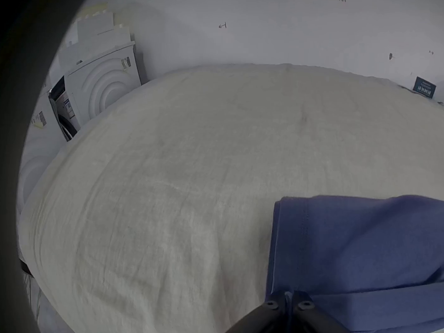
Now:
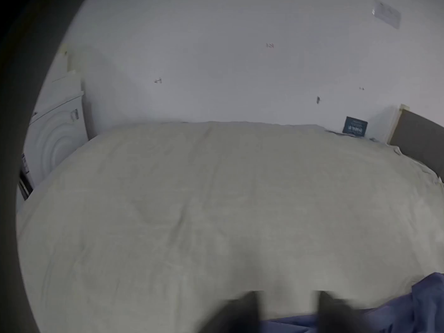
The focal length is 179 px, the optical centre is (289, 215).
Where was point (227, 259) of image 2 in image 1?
[369, 154]
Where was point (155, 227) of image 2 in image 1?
[275, 121]
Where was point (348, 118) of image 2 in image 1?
[418, 79]
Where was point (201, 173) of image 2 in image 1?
[306, 90]
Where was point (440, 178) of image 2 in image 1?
out of view
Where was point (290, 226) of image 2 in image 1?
[411, 143]
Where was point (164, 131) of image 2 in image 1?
[237, 68]
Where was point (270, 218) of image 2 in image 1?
[392, 133]
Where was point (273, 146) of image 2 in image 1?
[361, 85]
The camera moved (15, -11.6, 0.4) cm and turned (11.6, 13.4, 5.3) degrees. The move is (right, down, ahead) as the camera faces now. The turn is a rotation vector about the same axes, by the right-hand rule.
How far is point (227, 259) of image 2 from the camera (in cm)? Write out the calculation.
Same point in image 1: (369, 154)
Lens distortion: too large to triangulate
Depth: about 26.7 cm
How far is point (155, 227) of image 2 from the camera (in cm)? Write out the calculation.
Same point in image 1: (275, 121)
Lens distortion: too large to triangulate
Depth: about 27.2 cm
